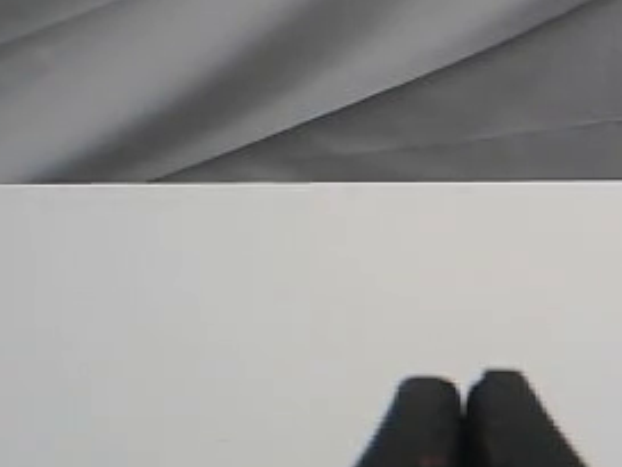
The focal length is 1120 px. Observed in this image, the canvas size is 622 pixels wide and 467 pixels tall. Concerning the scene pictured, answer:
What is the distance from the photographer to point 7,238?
594mm

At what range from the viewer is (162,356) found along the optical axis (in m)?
0.497

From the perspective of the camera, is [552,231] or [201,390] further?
[552,231]

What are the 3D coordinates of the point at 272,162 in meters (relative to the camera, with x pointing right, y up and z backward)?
(-0.043, 0.080, -1.271)

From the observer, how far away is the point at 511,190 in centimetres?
59.4

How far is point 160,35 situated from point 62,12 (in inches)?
3.82

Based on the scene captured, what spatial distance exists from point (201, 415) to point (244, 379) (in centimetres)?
2.7

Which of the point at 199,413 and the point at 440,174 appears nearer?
the point at 199,413

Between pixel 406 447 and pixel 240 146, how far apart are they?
3.852ft

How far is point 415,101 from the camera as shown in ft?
3.977

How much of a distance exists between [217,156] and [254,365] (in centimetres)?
80.2

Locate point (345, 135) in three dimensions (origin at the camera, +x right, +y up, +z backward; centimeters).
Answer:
(3.8, 10.9, -124.4)

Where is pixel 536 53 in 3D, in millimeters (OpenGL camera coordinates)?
(238, 191, -1166)

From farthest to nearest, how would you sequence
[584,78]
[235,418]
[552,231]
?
[584,78]
[552,231]
[235,418]

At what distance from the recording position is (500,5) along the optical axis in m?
1.138

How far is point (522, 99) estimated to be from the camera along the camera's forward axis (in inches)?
46.85

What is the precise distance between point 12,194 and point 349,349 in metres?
0.236

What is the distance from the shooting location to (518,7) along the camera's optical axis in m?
1.137

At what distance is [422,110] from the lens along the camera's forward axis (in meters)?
1.217

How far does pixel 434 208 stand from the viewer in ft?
1.925

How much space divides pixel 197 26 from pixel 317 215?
0.642 m

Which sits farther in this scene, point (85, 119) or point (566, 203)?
point (85, 119)

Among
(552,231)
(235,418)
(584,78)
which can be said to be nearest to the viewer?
(235,418)
